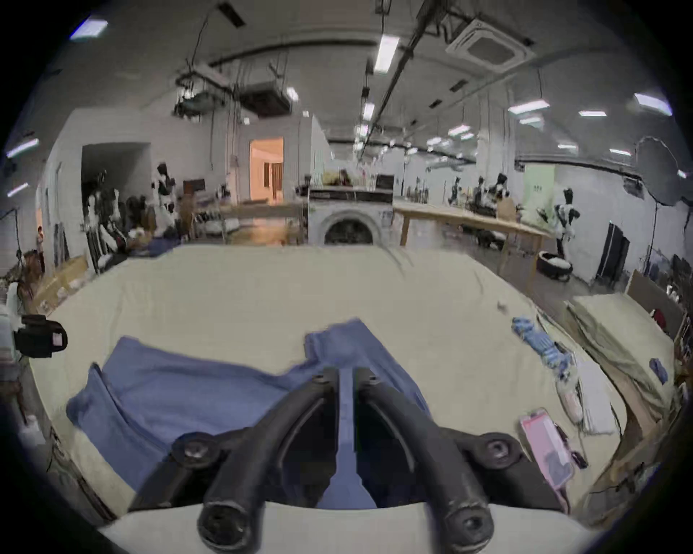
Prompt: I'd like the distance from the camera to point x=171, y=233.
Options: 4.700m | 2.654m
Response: 2.654m

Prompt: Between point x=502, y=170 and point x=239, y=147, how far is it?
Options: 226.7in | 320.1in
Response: 320.1in

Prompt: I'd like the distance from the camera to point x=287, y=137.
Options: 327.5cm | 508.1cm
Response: 508.1cm

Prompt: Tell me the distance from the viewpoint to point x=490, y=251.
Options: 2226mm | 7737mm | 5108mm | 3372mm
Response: 3372mm

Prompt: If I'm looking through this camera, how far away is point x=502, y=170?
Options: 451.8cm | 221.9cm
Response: 451.8cm

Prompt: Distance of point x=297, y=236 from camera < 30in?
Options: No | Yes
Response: No

